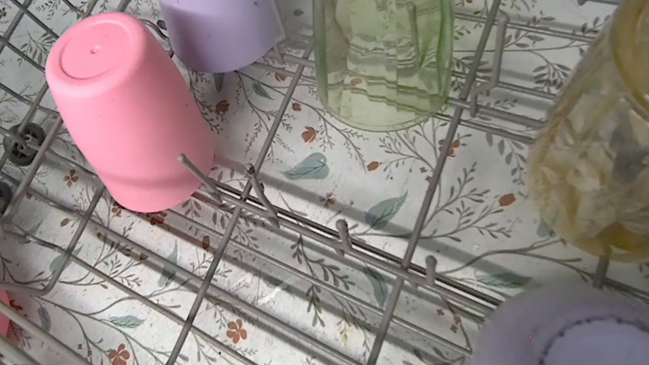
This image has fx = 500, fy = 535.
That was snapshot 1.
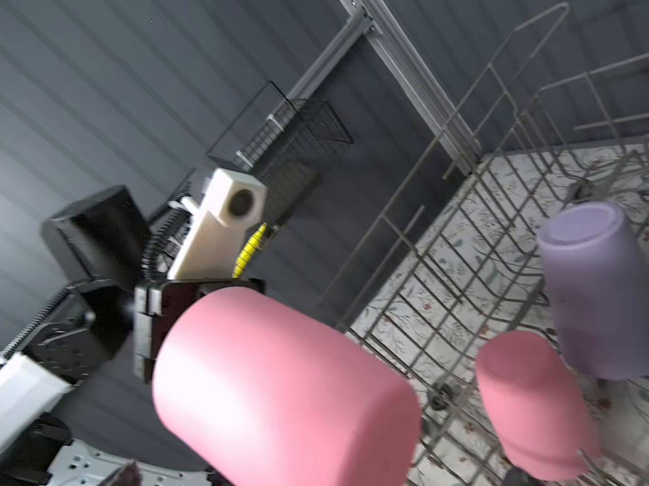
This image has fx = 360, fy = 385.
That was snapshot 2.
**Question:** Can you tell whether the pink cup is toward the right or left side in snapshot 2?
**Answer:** right

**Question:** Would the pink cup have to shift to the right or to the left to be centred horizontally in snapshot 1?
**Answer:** right

